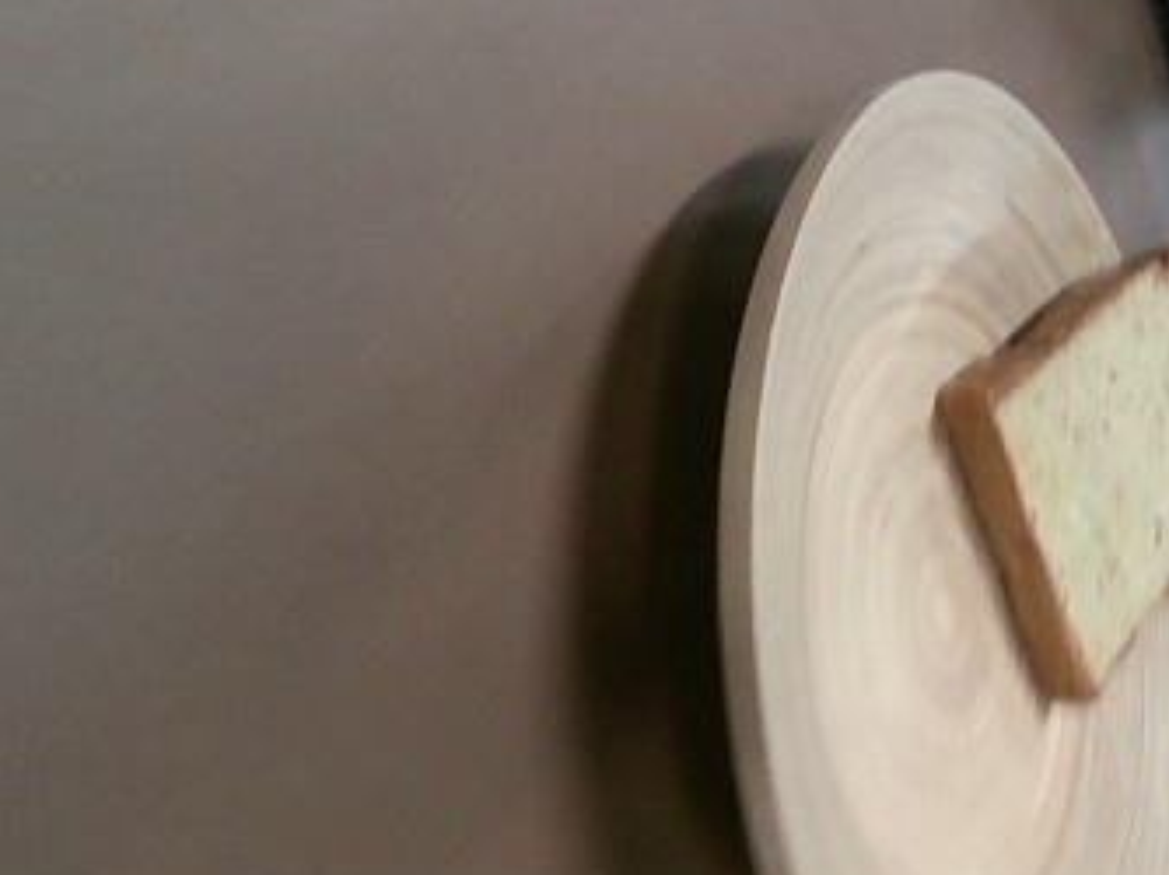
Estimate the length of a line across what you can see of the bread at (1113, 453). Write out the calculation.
Physical size ~ 10.6 cm
Opposite edges: (1057, 297), (1165, 593)
Size in the image = sqrt((1165 - 1057)**2 + (593 - 297)**2) = 315 px
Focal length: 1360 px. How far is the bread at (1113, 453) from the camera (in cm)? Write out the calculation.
Distance from the camera = focal length * physical size / size in the image = 1360 * 10.6 / 315 = 45.8 cm
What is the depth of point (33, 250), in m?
0.192
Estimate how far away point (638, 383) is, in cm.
30.7
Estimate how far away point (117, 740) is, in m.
0.194
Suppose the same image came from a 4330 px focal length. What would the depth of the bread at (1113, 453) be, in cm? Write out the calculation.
Distance from the camera = focal length * physical size / size in the image = 4330 * 10.6 / 315 = 145.7 cm
